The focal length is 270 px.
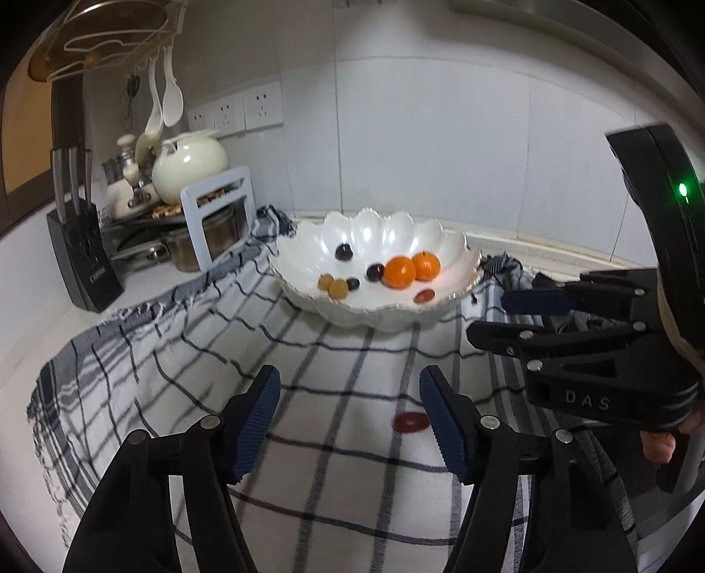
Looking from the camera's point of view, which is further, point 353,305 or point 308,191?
point 308,191

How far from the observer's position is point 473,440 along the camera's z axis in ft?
0.221

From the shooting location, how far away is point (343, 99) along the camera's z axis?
37.6 cm

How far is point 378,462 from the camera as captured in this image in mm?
189

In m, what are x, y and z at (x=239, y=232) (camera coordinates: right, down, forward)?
(-0.222, -0.135, 0.505)

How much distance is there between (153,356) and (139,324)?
94 millimetres

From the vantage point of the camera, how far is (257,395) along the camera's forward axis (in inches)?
3.55

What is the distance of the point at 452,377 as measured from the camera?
0.247 metres

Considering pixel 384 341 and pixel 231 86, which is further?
pixel 231 86

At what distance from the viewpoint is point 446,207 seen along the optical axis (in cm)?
44.5

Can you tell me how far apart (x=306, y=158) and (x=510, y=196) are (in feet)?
1.253

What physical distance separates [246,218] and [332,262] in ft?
0.727

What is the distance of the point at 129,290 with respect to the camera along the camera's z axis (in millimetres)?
431

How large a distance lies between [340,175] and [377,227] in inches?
4.80

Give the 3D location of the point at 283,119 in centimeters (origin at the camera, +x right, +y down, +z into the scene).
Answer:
(-12.5, -33.9, 41.7)

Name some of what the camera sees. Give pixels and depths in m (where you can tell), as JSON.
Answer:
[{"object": "red date", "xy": [424, 295], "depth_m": 0.338}, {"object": "cream pot", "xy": [190, 168], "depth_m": 0.369}, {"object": "knife block", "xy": [84, 260]}, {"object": "white scalloped bowl", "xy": [458, 247], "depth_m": 0.379}, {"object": "checked cloth", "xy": [309, 410], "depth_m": 0.232}]

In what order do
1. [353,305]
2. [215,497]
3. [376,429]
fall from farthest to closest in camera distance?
[353,305] → [376,429] → [215,497]

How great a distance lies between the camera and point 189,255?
1.429ft
